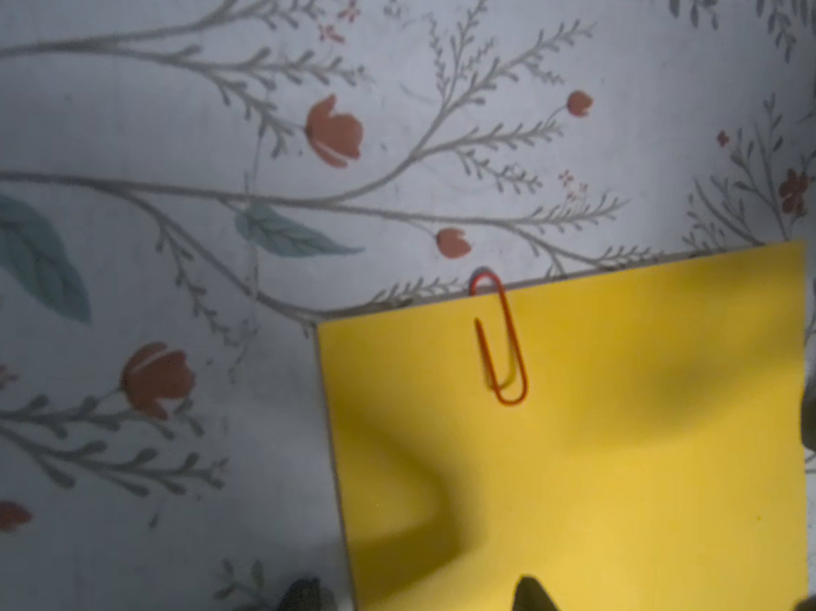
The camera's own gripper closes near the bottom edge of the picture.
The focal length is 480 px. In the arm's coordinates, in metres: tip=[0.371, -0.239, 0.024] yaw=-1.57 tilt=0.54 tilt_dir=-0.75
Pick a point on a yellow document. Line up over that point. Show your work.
Yellow document: at (630, 488)
Spot straight below the gripper: (393, 573)
Gap right in the picture ≈ 0.067 m
Gap up in the picture ≈ 0.008 m
Picture right, in the arm's axes = (cos(yaw), sin(yaw)) = (cos(-1.57), sin(-1.57)) = (0.001, -1.000)
Picture up, in the arm's axes = (-sin(yaw), cos(yaw)) = (1.000, 0.001)
Move = gap right × picture right + gap up × picture up = 0.067 × (0.001, -1.000) + 0.008 × (1.000, 0.001) = (0.008, -0.067) m
Goal = tip + move = (0.371, -0.239) + (0.008, -0.067) = (0.379, -0.306) m
Length of the move = √(0.008² + (-0.067)²) = 0.067 m
Lined up already (within 0.02 m)? 0.067 ≥ 0.02, so no
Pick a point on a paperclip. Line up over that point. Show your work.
Paperclip: at (484, 273)
Spot straight below the gripper: (393, 573)
Gap right in the picture ≈ 0.021 m
Gap up in the picture ≈ 0.061 m
Picture right, in the arm's axes = (cos(yaw), sin(yaw)) = (cos(-1.57), sin(-1.57)) = (0.001, -1.000)
Picture up, in the arm's axes = (-sin(yaw), cos(yaw)) = (1.000, 0.001)
Move = gap right × picture right + gap up × picture up = 0.021 × (0.001, -1.000) + 0.061 × (1.000, 0.001) = (0.061, -0.021) m
Goal = tip + move = (0.371, -0.239) + (0.061, -0.021) = (0.432, -0.260) m
Length of the move = √(0.061² + (-0.021)²) = 0.065 m
Lined up already (within 0.02 m)? 0.065 ≥ 0.02, so no
